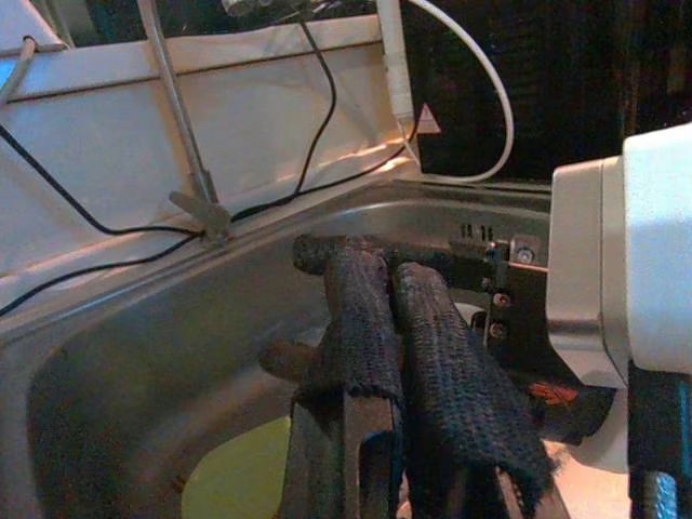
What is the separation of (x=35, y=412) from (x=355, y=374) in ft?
1.184

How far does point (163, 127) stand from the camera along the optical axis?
521 mm

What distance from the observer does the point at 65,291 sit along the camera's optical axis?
1.594 ft

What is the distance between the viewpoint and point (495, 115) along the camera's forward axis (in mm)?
535

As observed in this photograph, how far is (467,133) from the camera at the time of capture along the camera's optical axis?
22.77 inches

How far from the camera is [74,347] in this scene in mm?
403

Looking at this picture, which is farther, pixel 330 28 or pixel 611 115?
pixel 330 28

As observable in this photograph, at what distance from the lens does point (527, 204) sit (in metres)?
0.502

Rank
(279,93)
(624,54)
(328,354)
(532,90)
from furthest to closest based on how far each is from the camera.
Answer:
1. (279,93)
2. (532,90)
3. (624,54)
4. (328,354)

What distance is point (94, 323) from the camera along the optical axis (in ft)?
1.401

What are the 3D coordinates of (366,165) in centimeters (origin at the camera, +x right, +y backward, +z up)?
(2.8, -75.5, 17.1)

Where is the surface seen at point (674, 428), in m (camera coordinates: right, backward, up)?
(0.057, -0.076, -0.029)

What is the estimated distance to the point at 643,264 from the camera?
78 mm

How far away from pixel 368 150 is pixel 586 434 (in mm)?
682

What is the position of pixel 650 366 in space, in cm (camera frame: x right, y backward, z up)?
(5.4, -7.7, -1.8)

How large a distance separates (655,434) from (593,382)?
0.037 metres

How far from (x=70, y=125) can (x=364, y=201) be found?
36.7 centimetres

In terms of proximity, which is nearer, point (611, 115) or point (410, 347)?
point (410, 347)

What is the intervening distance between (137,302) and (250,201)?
0.762 feet

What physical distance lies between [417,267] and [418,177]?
1.937 feet

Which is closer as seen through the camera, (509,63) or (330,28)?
(509,63)

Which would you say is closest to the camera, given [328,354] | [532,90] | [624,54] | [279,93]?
[328,354]

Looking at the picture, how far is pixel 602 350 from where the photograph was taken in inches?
3.56
